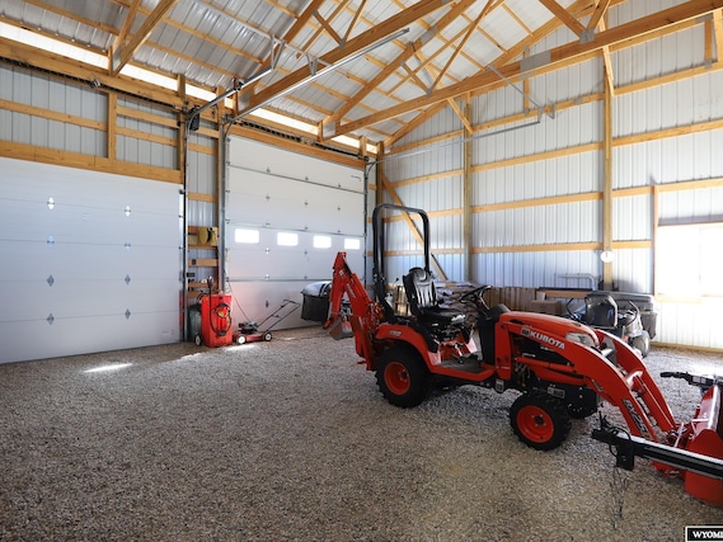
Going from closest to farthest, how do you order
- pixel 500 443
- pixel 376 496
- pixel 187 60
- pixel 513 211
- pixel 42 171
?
pixel 376 496 → pixel 500 443 → pixel 42 171 → pixel 187 60 → pixel 513 211

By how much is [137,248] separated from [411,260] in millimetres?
6726

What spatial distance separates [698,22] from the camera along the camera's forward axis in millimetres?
6894

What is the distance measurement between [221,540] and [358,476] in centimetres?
97

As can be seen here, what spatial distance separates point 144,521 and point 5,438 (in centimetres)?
199

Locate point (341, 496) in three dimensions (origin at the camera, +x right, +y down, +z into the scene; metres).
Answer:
(-0.13, 1.40, 2.55)

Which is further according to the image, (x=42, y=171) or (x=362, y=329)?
(x=42, y=171)

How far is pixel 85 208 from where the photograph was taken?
264 inches

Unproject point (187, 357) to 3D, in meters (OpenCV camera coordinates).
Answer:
(-2.80, 1.39, 6.53)

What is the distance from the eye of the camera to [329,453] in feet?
10.3

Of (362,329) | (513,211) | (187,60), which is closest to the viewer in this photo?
(362,329)

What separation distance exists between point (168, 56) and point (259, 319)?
540 centimetres

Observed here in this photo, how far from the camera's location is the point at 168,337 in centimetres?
772

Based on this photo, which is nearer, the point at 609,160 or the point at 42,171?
the point at 42,171

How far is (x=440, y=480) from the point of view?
9.09 ft

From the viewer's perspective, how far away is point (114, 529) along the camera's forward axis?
7.21 ft

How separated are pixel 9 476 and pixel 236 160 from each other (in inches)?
282

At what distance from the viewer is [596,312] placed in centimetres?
670

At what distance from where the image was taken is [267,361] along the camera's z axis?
6299mm

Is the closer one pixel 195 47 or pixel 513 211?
pixel 195 47

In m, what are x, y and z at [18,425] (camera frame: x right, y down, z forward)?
(-3.06, 1.38, 3.60)

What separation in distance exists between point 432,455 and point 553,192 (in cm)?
753

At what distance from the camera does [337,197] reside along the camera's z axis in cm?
1086
